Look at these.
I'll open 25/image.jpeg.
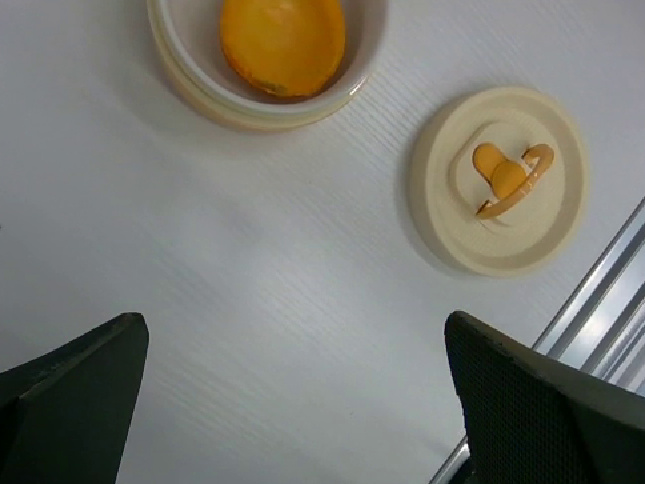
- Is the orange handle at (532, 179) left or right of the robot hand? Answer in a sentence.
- For the orange handle at (532, 179), it's right.
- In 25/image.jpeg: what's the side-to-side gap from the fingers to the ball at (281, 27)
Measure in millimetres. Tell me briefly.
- Approximately 6 millimetres to the left.
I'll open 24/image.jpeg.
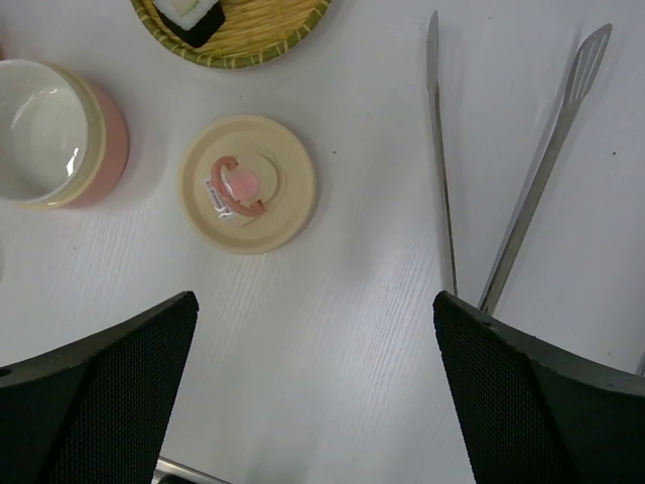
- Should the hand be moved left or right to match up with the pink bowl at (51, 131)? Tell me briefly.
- Should be left.
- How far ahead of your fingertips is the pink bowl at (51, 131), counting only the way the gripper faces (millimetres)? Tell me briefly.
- Close to 215 millimetres.
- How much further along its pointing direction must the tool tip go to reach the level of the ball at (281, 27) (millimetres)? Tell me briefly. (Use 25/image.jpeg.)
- Approximately 164 millimetres.
